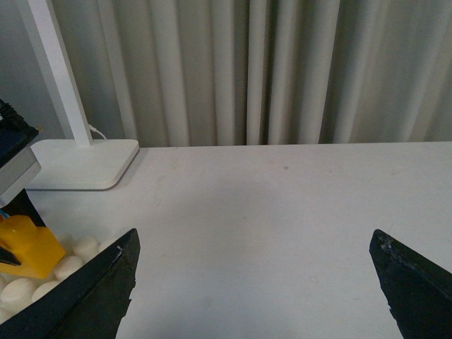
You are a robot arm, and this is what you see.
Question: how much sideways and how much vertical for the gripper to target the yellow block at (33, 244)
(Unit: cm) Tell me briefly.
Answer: Roughly 16.5 cm to the left and 9.4 cm down.

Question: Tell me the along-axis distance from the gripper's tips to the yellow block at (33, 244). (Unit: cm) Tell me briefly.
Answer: 9.0 cm along the approach axis.

